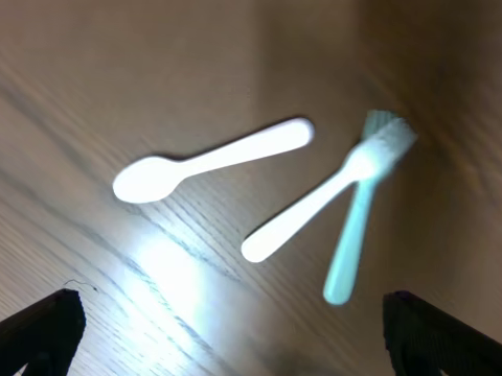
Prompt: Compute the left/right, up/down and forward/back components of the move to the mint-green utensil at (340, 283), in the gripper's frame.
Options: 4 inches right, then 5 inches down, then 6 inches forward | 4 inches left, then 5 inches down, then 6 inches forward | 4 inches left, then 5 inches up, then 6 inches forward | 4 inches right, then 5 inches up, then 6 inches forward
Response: 4 inches right, then 5 inches down, then 6 inches forward

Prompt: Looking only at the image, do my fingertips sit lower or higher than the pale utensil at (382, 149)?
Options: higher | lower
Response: lower

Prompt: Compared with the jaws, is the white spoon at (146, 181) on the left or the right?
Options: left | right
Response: left

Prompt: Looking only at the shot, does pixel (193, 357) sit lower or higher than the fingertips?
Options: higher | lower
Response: lower

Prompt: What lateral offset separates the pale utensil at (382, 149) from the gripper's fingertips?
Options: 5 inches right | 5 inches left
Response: 5 inches right

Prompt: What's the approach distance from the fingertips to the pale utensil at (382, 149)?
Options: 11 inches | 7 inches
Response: 7 inches

